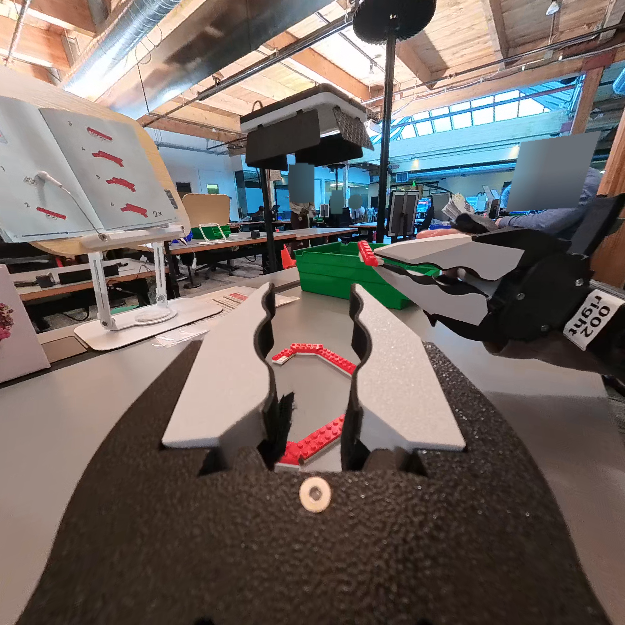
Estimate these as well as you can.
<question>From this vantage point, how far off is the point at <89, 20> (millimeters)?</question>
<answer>The estimated depth of the point at <89, 20> from the camera is 3137 millimeters.</answer>
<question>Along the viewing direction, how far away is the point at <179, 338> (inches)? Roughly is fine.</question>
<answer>From the lens, the point at <179, 338> is about 17 inches away.</answer>
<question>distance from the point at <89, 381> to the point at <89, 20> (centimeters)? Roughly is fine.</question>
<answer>Going straight from the point at <89, 381> to the point at <89, 20> covers 514 centimeters.</answer>
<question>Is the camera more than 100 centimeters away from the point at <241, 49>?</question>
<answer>Yes.</answer>
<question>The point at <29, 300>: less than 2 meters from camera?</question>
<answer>Yes.</answer>
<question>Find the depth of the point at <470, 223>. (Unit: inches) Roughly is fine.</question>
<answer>The z-distance from the camera to the point at <470, 223> is 8 inches.</answer>
